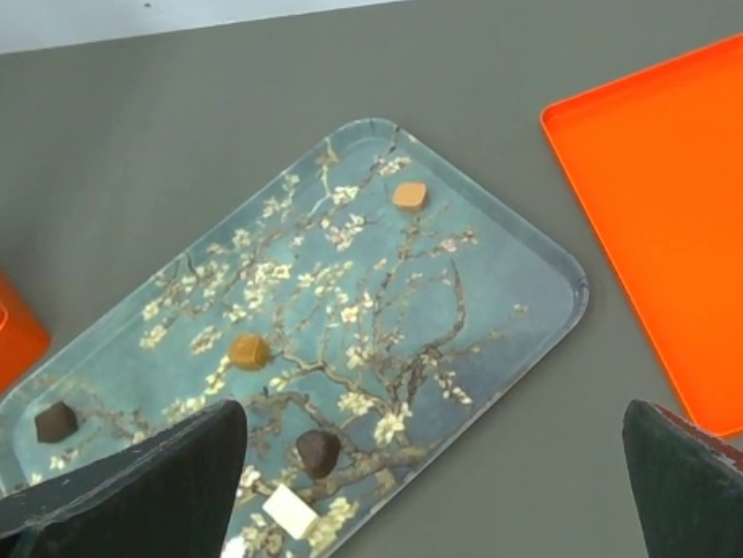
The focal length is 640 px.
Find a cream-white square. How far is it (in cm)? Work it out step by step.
Location: (290, 510)
Endpoints: (271, 496), (309, 529)
Span in the image = sqrt((309 - 271)**2 + (529 - 496)**2) = 50 px
True span ~ 3.6 cm
Depth = focal length * true span / span in the image = 640 * 3.6 / 50 = 46.1 cm
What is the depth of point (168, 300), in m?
0.57
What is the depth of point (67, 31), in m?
0.81
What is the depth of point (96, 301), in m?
0.59
